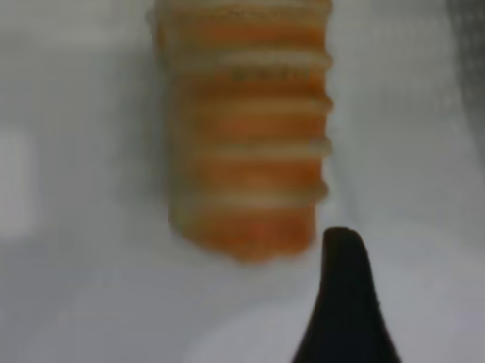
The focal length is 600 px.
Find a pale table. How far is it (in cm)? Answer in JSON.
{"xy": [41, 139], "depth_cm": 22.7}
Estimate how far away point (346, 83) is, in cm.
26.0
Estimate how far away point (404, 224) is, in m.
0.267
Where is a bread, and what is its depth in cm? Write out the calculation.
Position in the image: (244, 80)
Edge pixels: (164, 77), (326, 76)
Apparent size = √((326 - 164)² + (77 - 76)²) = 162 px
Actual size ≈ 6.1 cm
Depth = focal length × actual size / apparent size = 600 × 6.1 / 162 = 22.6 cm
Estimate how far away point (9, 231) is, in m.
0.224
